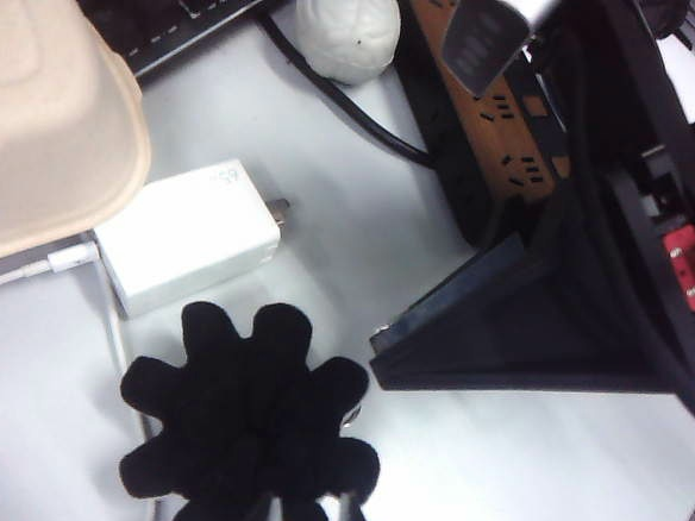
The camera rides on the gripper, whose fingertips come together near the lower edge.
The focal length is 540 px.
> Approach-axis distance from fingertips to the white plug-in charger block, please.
approx. 13.8 cm
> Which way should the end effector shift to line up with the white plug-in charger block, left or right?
left
